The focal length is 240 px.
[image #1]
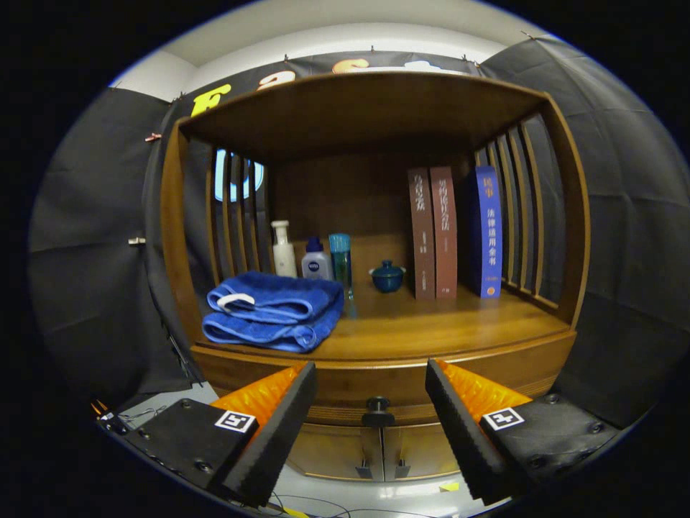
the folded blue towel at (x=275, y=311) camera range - 28.6 centimetres.
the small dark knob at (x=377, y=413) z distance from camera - 20.0 centimetres.
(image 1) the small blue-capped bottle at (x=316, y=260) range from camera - 47.9 centimetres.
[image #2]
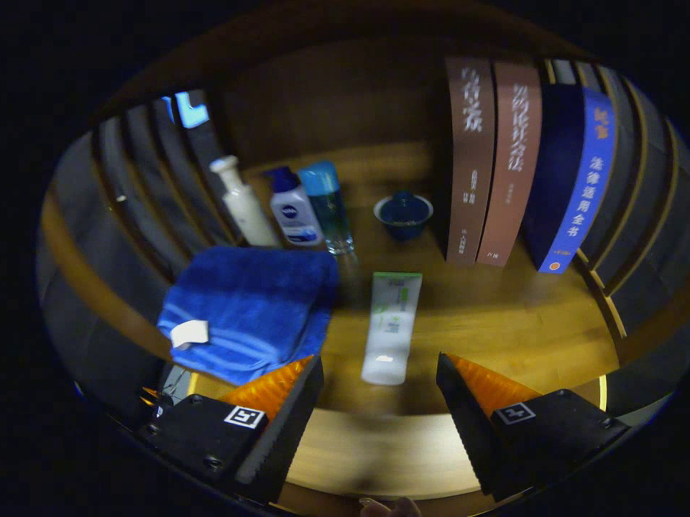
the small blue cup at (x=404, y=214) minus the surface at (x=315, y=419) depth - 12.4 centimetres.
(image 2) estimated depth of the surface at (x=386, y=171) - 34.5 centimetres.
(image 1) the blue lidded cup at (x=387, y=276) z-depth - 45.0 centimetres.
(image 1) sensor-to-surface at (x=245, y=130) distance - 31.2 centimetres.
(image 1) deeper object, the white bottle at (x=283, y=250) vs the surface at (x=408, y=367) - The white bottle at (x=283, y=250).
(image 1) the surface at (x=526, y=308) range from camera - 28.1 centimetres.
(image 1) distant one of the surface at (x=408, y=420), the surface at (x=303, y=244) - The surface at (x=303, y=244).
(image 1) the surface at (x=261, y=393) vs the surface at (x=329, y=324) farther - The surface at (x=329, y=324).
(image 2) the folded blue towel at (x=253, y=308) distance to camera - 19.5 centimetres.
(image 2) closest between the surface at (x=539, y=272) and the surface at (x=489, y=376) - The surface at (x=489, y=376).
